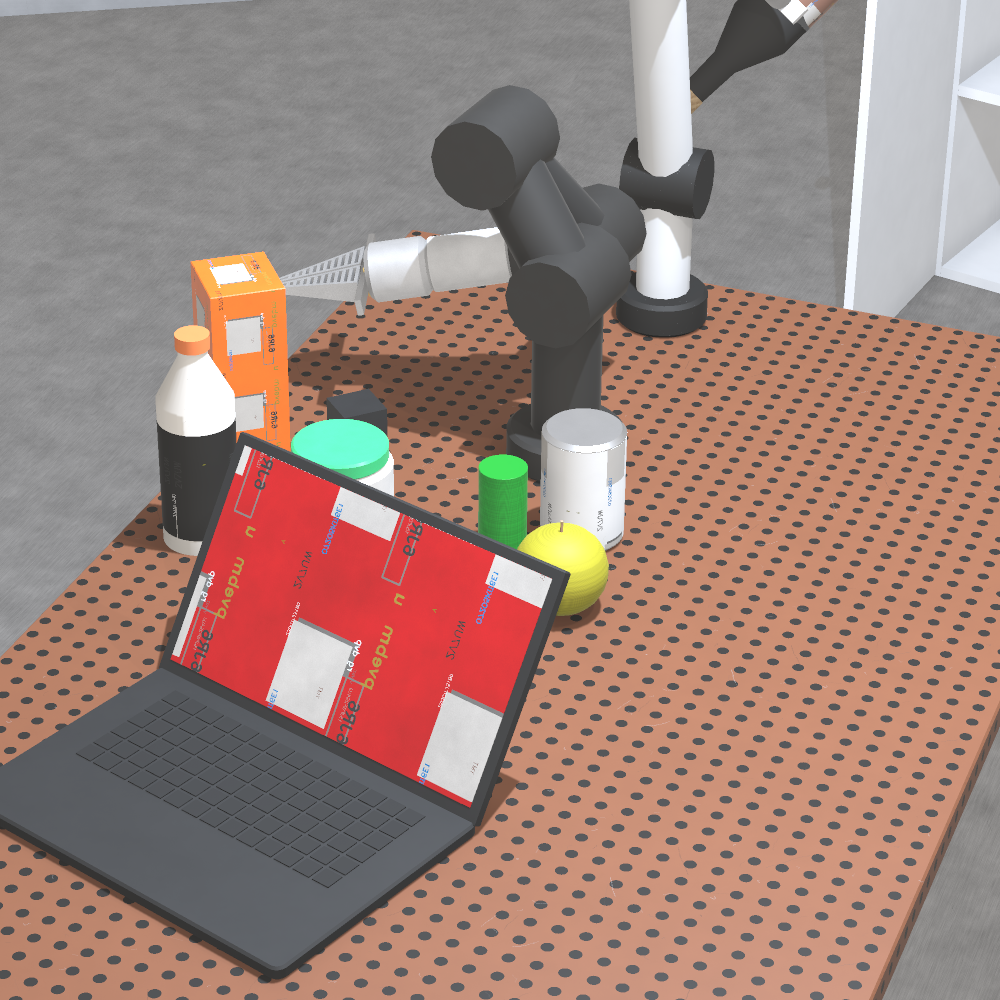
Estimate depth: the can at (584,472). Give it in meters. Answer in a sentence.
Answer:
The can at (584,472) appears at a camera distance of 2.55 meters.
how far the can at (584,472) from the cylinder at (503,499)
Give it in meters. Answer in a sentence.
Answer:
distance from the can at (584,472) to the cylinder at (503,499) is roughly 0.07 meters
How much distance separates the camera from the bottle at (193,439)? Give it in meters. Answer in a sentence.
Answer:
Looking through the camera, the bottle at (193,439) is about 2.53 meters away.
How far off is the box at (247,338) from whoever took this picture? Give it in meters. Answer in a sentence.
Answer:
The range from the camera to the box at (247,338) is 2.61 meters.
